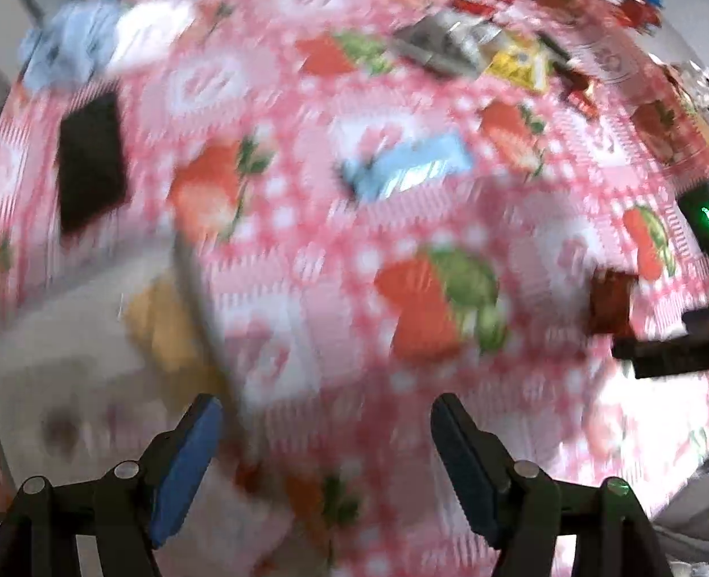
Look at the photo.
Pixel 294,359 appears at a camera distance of 20.5 centimetres.
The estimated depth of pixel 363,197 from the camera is 22.7 centimetres.
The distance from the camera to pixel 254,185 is 23.1 centimetres.
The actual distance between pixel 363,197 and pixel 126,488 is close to 20.8 centimetres.
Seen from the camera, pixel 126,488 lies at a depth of 5.6 centimetres.
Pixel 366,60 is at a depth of 27.1 centimetres.
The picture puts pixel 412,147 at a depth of 23.4 centimetres.
